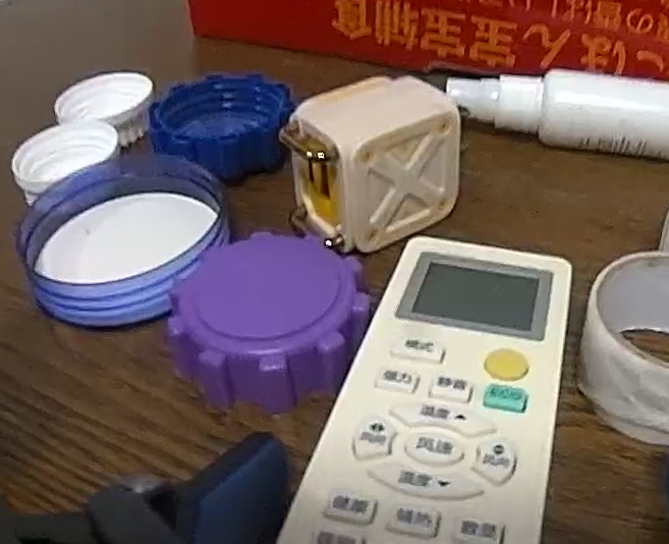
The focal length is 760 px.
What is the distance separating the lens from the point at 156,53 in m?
0.366

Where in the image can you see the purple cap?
[266, 320]

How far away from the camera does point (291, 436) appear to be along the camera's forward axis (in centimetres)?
18.0

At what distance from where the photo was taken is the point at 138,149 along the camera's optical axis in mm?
291

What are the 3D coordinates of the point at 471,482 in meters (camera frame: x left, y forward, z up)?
(-0.026, 0.142, -0.041)

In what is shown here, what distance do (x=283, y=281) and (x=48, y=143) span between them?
4.99 inches

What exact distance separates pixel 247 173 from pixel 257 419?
0.111 m

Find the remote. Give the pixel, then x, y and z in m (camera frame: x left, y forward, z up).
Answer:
(424, 437), at (-0.018, 0.153, -0.034)

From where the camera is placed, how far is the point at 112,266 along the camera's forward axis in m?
0.221

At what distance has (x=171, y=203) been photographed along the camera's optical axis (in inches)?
9.60

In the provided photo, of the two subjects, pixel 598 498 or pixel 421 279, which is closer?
pixel 598 498

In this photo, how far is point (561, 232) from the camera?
0.235 m

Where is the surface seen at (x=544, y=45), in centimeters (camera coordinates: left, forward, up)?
(-8.3, 28.9, 9.3)

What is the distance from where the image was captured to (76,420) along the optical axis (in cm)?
18.9

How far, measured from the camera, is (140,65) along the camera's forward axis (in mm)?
358

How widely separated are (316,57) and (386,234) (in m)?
0.149

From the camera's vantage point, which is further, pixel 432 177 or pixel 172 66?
pixel 172 66

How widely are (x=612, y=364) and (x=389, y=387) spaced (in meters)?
0.051
